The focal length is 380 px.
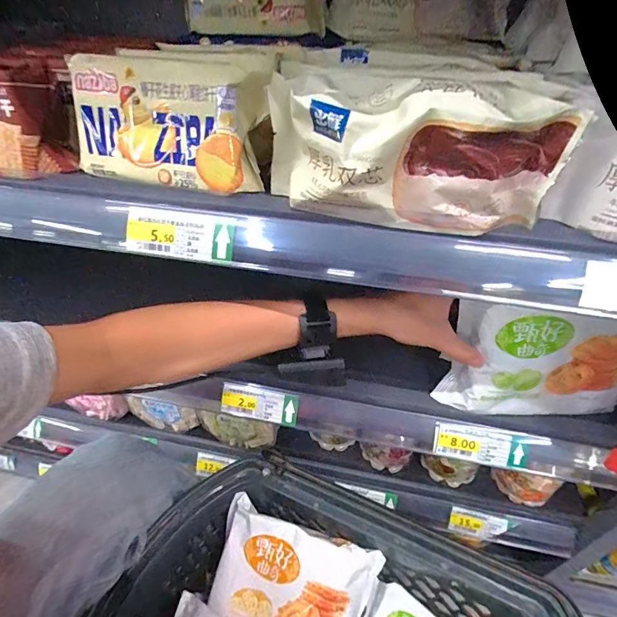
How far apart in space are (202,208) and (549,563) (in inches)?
26.15

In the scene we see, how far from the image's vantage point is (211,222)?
0.310 meters

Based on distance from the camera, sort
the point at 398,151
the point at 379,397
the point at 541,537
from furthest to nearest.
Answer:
the point at 541,537
the point at 379,397
the point at 398,151

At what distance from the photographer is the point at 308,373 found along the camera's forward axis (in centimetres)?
44.2

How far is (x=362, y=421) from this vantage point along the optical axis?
1.433 feet

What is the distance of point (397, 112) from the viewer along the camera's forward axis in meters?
0.249

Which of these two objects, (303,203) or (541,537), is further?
(541,537)

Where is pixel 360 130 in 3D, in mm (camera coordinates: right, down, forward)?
(34, -118, 250)

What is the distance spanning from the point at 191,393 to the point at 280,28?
474 mm

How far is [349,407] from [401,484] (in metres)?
0.213

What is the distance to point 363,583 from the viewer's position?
0.444 metres

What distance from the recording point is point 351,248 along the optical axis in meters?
0.295

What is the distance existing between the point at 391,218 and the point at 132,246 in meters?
0.215

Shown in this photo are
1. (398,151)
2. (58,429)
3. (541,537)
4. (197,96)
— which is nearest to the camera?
(398,151)

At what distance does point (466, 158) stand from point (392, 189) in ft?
0.168

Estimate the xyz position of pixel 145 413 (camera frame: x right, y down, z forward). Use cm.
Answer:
(-26.3, 16.9, 60.4)

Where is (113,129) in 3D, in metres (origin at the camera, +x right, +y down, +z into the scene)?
(-0.166, -0.152, 0.318)

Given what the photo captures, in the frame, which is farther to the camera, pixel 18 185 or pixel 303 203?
pixel 18 185

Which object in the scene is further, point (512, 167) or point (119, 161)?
point (119, 161)

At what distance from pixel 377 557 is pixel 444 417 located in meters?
0.193

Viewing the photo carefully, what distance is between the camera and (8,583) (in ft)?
1.092

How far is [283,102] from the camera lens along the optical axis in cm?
27.1

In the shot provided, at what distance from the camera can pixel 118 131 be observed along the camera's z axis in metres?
0.318
